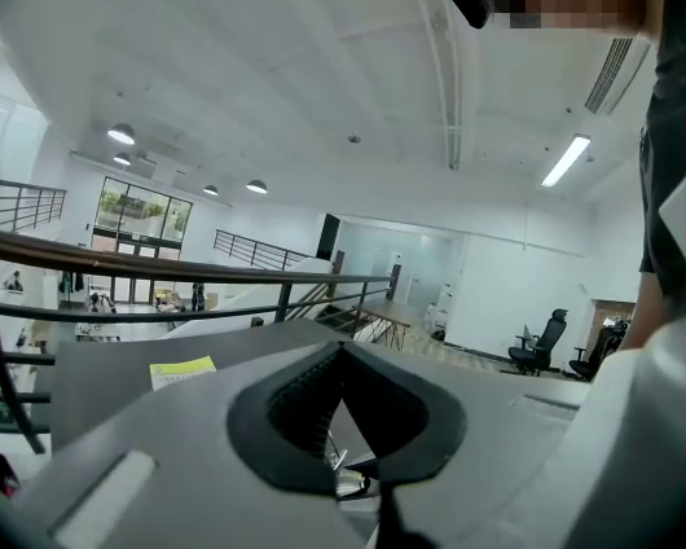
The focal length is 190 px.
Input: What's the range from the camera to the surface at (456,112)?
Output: roughly 1.81 m
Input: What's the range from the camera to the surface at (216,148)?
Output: roughly 4.14 m
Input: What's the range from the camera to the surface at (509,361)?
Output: roughly 3.13 m
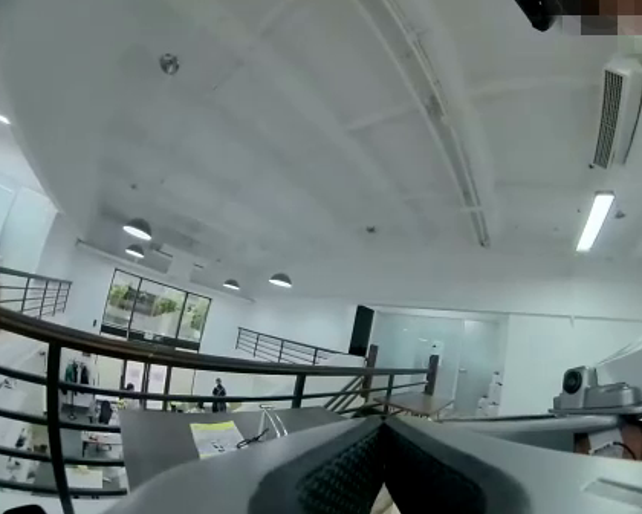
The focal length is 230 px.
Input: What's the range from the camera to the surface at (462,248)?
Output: roughly 3.91 m
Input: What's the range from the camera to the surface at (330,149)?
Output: roughly 3.12 m
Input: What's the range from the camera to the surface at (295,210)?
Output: roughly 4.81 m
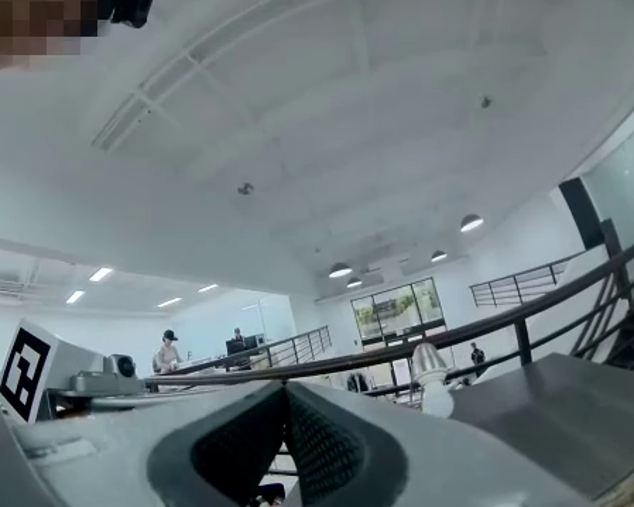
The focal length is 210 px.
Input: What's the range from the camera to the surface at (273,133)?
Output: roughly 2.57 m
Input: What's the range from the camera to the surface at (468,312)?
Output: roughly 6.21 m
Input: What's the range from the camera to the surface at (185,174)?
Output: roughly 2.60 m
